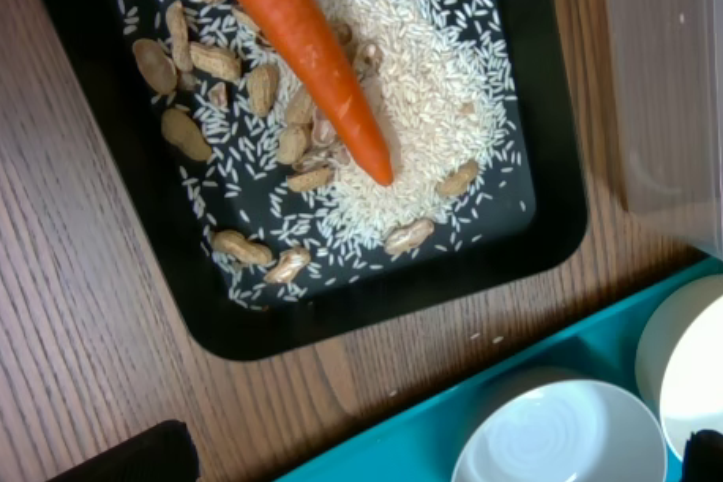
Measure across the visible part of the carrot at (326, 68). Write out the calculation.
Actual span ≈ 2.2 cm
Edge pixels: (303, 86), (346, 54)
Apparent span = √((346 − 303)² + (86 − 54)²) = 54 px
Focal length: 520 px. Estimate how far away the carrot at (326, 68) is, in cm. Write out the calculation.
Distance from the camera = focal length × actual span ÷ apparent span = 520 × 2.2 ÷ 54 = 21.2 cm
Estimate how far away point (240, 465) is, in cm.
28.4
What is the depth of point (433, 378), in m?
0.29
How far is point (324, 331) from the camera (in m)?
0.24
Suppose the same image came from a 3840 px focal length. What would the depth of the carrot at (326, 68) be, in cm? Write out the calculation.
Distance from the camera = focal length × actual span ÷ apparent span = 3840 × 2.2 ÷ 54 = 156.4 cm
